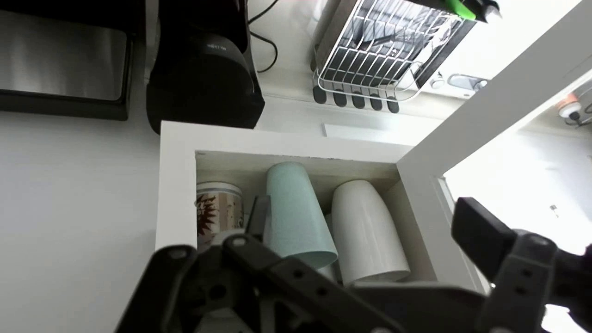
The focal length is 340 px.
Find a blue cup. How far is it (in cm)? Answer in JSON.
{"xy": [296, 213], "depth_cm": 40.4}
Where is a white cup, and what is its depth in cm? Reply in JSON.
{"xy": [365, 231], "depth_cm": 47.6}
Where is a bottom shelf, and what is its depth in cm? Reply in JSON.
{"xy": [231, 166], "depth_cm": 43.6}
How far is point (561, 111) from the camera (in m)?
1.225
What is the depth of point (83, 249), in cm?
59.7
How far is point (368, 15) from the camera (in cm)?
82.2
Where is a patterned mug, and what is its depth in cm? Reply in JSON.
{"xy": [219, 208], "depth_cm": 44.9}
